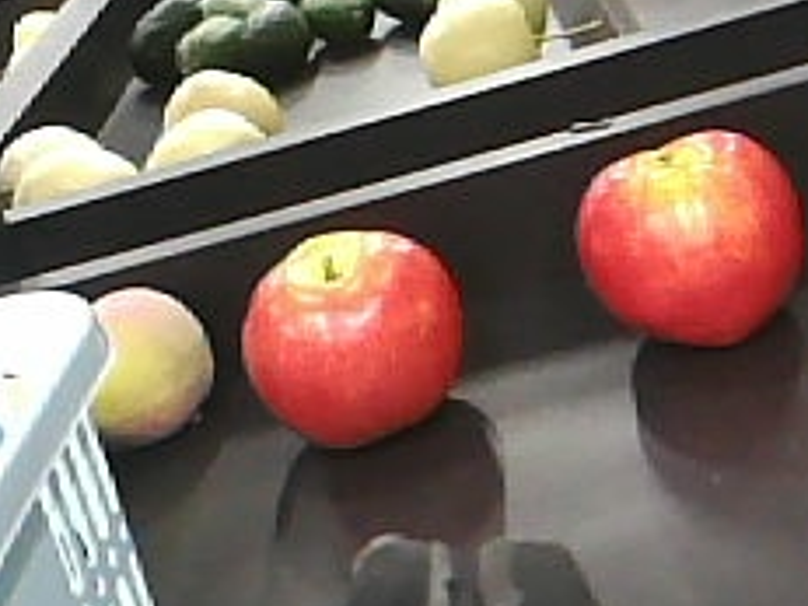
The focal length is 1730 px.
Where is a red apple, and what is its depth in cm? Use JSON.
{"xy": [690, 222], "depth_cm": 72.0}
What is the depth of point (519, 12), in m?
1.085
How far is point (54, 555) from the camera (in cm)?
53.4
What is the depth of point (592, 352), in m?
0.789
